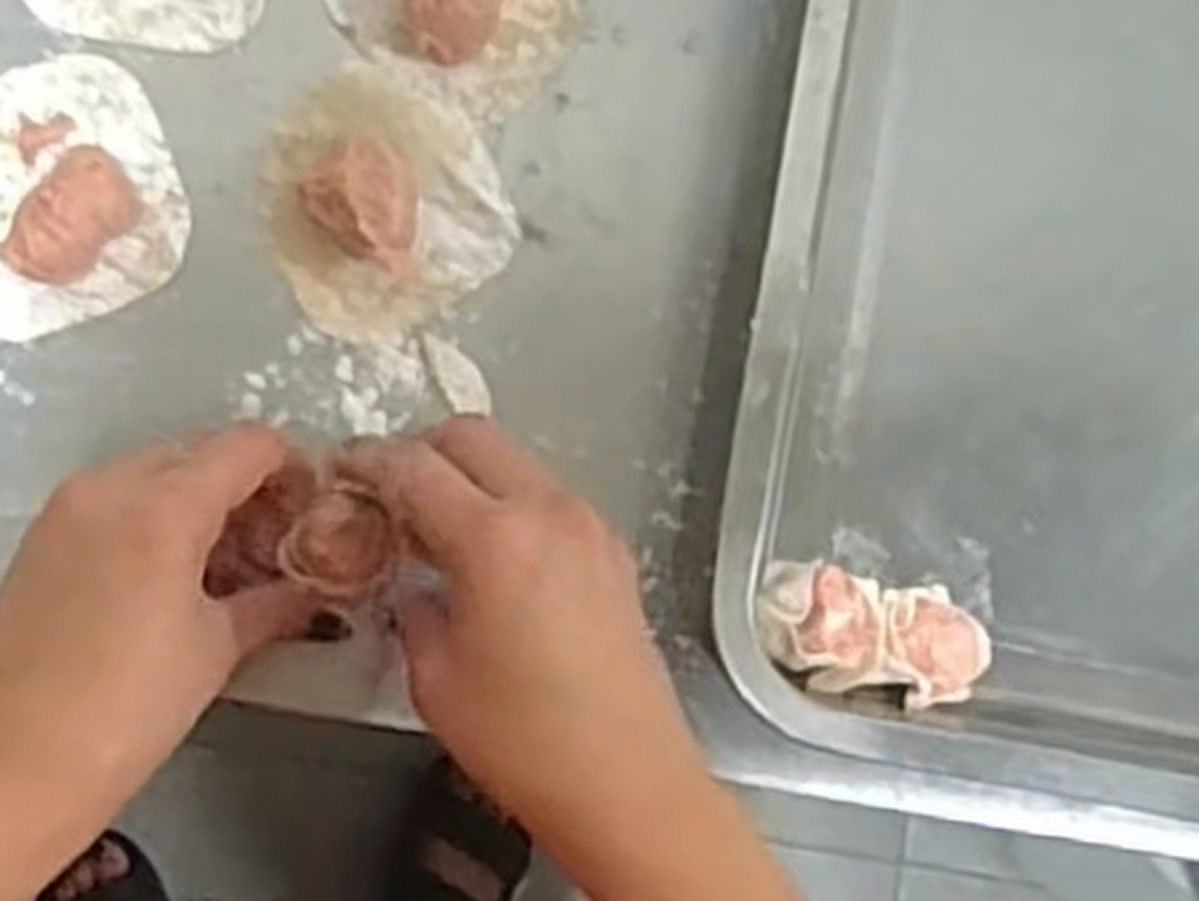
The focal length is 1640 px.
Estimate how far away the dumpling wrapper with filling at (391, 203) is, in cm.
50.0
